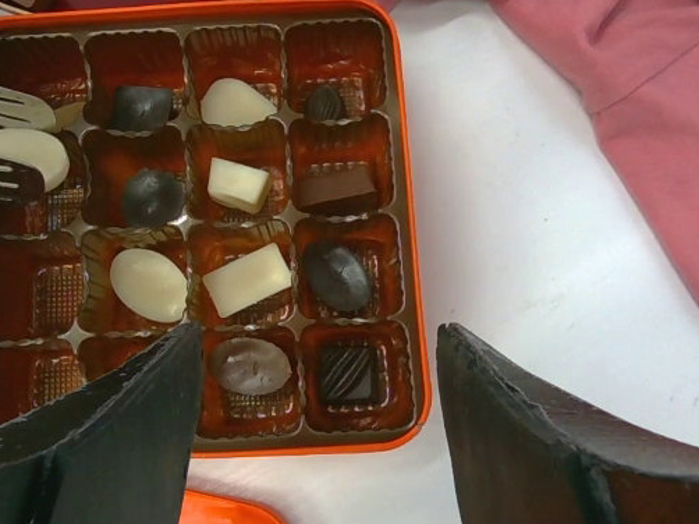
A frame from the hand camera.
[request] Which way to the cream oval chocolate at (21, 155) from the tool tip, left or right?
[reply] left
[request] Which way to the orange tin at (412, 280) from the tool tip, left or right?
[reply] right
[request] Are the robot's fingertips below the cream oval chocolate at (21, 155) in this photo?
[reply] yes
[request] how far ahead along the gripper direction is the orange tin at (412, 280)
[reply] around 6.2 cm
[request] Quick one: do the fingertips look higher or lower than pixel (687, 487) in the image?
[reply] higher
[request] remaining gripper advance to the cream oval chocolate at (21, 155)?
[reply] around 9.5 cm
